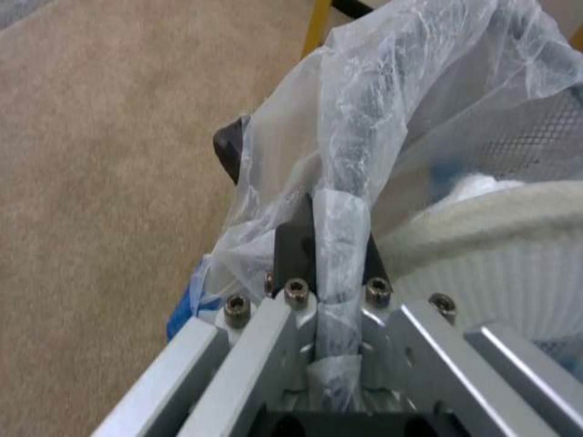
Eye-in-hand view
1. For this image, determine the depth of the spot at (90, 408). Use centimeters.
31 cm
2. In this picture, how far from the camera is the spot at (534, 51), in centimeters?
14 cm
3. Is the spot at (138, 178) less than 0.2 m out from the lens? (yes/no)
No
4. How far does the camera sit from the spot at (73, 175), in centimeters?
43 cm
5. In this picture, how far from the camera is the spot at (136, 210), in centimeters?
43 cm
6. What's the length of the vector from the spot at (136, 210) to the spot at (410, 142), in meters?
0.40 m
